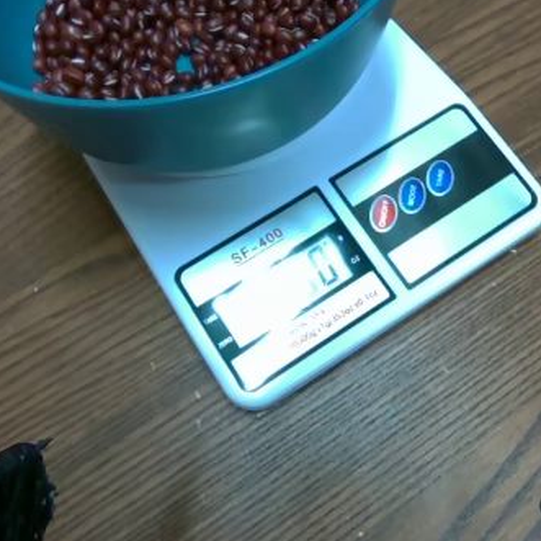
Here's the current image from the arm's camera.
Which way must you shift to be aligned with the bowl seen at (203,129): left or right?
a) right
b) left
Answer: b)
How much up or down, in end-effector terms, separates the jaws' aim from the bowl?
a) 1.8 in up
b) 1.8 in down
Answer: a)
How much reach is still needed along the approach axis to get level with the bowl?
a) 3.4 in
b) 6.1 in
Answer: a)
